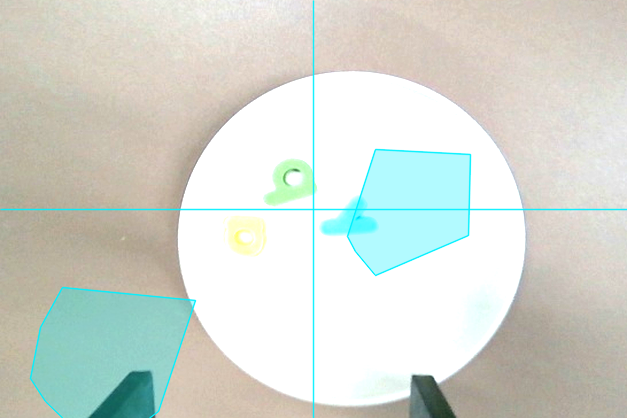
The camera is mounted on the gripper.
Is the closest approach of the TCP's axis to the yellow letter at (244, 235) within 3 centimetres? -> no
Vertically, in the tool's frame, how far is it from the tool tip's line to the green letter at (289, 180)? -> 7.3 centimetres up in the wrist view.
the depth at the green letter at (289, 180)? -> Somewhere near 26.9 centimetres.
